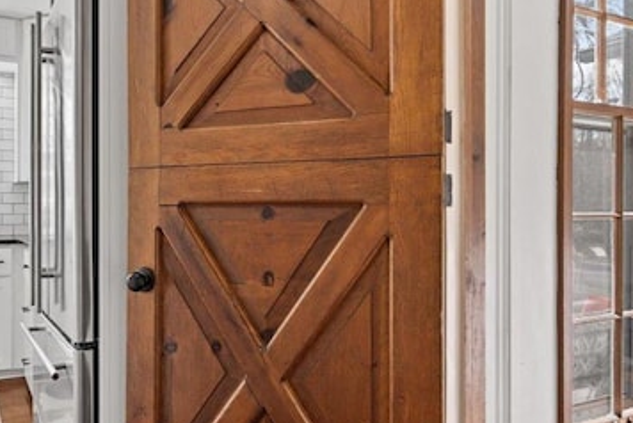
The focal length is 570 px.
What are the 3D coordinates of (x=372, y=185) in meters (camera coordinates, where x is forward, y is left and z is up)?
(1.38, -0.12, 0.06)

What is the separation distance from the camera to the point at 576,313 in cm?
186

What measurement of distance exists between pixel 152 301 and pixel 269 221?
1.40ft

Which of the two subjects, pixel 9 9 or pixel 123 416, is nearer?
pixel 123 416

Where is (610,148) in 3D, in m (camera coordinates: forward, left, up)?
(1.97, -0.90, 0.20)

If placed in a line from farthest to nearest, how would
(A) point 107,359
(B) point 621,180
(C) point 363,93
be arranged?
(B) point 621,180
(A) point 107,359
(C) point 363,93

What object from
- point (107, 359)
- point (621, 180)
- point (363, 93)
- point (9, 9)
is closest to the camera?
point (363, 93)

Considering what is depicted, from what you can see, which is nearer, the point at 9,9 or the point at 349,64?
the point at 349,64

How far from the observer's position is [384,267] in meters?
1.38

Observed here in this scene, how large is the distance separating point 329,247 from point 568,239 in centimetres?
71

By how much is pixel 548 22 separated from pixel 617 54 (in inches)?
19.2

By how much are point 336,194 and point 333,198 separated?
0.01 metres

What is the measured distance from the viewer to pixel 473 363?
144cm

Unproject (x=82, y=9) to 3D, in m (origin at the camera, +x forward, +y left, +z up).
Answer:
(1.68, 0.73, 0.64)

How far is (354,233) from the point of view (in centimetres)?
140

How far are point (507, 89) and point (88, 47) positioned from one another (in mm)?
1228

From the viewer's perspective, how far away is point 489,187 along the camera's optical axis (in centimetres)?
155

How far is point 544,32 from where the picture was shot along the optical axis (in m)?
1.67

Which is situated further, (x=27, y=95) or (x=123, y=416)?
(x=27, y=95)

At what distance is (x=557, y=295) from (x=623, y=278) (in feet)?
1.41

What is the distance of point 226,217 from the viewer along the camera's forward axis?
5.04 ft

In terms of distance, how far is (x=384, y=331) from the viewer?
1.39m

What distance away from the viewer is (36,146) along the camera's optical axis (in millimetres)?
2320
